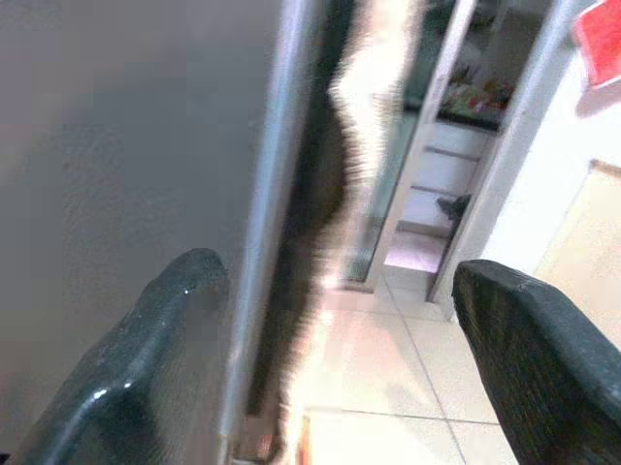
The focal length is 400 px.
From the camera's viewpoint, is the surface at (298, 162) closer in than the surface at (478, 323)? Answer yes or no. No
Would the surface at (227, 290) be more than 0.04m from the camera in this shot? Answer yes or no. Yes
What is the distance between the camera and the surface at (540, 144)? ~1.252m
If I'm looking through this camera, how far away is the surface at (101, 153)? ~0.160m
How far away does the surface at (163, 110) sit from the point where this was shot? ~0.151m
